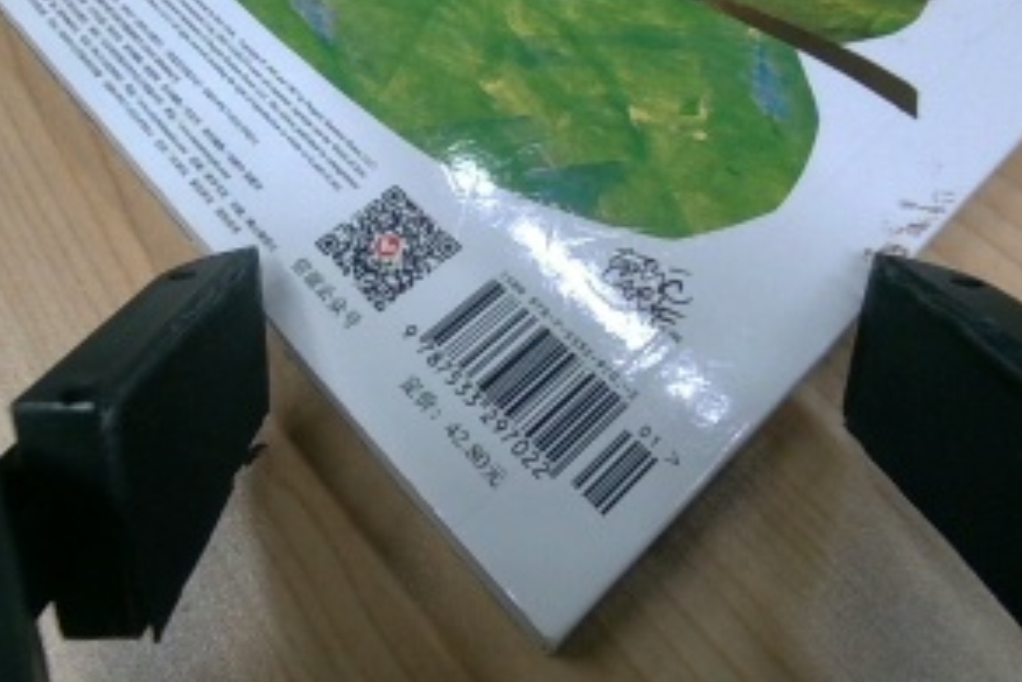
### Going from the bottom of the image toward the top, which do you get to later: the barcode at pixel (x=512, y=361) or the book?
the book

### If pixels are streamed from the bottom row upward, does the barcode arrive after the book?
no

